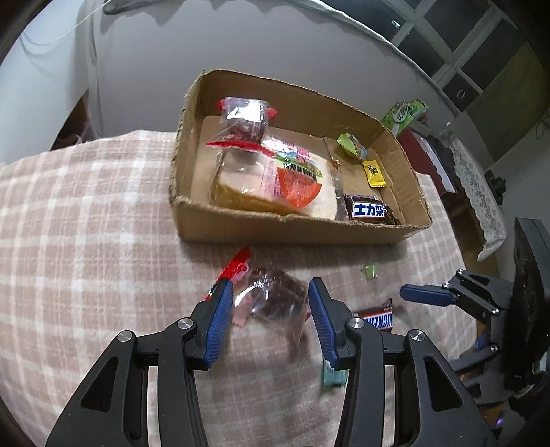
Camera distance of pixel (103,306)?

Pixel (103,306) sits about 11.2 cm away.

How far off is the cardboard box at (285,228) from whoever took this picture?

Somewhere near 13.6 cm.

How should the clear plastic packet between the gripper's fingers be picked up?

Gently, without crushing the contents

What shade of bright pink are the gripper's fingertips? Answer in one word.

Blue

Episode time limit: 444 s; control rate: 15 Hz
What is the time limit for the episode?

444 s

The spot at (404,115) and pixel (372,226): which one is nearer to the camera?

That's pixel (372,226).

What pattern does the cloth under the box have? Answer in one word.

Checkered

